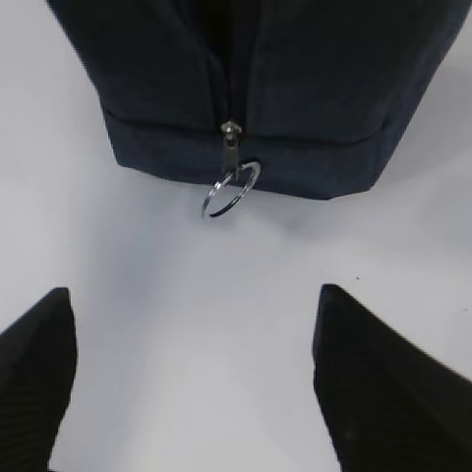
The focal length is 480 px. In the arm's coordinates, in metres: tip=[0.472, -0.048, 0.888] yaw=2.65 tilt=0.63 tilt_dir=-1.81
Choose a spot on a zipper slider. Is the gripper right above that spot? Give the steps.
Zipper slider: at (231, 130)
Where the gripper would land: (231, 313)
Offset right in the image ≈ 0.009 m
Offset up in the image ≈ 0.063 m
Image right, in the arm's axes = (cos(yaw), sin(yaw)) = (cos(2.65), sin(2.65)) = (-0.882, 0.472)
Image up, in the arm's axes = (-sin(yaw), cos(yaw)) = (-0.472, -0.882)
Move = offset right × image right + offset up × image up = 0.009 × (-0.882, 0.472) + 0.063 × (-0.472, -0.882) = (-0.038, -0.051) m
Goal = tip + move = (0.472, -0.048) + (-0.038, -0.051) = (0.434, -0.099) m
Distance to move = √((-0.038)² + (-0.051)²) = 0.064 m
Lined up (within 0.02 m)? 0.064 ≥ 0.02, so no
